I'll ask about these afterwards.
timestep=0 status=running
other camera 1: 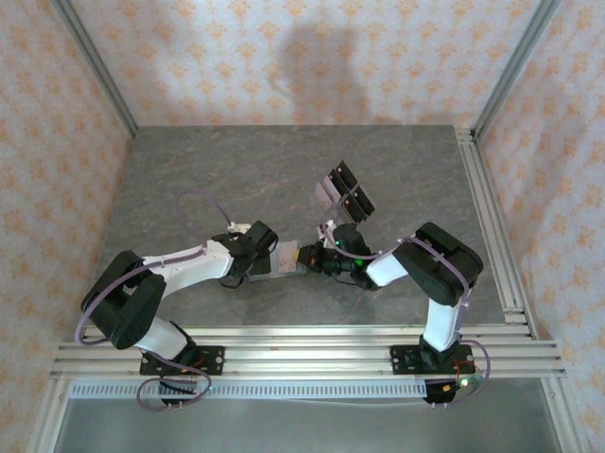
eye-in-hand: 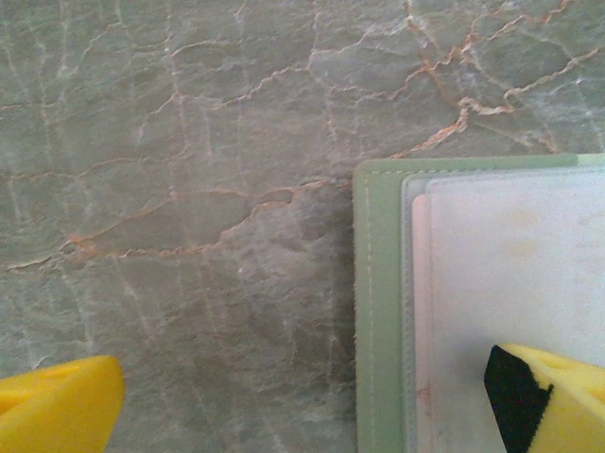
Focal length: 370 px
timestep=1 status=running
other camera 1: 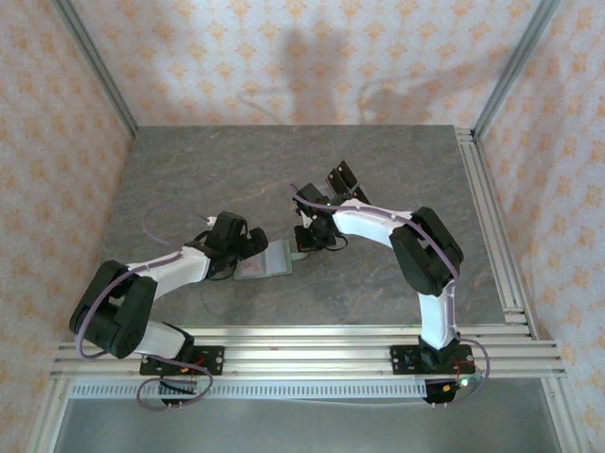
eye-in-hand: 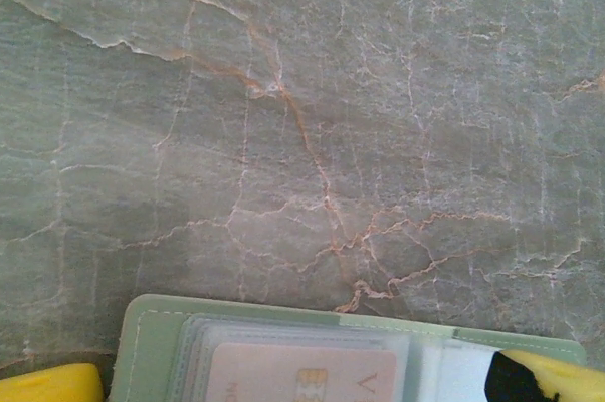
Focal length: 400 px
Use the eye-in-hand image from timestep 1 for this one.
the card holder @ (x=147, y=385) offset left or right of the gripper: 3.7cm to the left
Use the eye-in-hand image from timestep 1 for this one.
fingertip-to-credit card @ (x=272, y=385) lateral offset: 0.5cm to the left
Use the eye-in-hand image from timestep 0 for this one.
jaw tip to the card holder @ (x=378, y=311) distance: 2.8cm
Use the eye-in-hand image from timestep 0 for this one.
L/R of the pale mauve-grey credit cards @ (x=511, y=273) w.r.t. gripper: Right
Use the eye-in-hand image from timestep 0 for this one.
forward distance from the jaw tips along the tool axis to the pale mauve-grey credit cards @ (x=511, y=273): 0.9cm
